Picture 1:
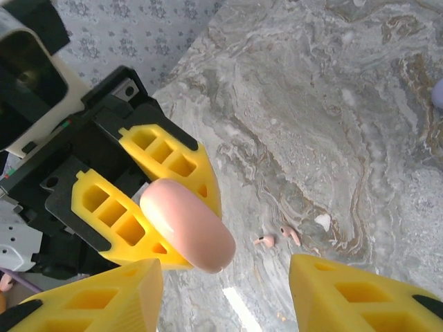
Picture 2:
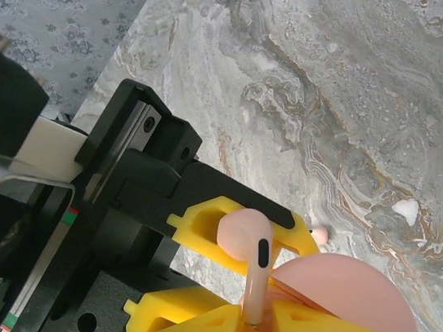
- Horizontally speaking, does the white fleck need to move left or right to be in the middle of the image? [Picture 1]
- left
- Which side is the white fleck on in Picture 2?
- right
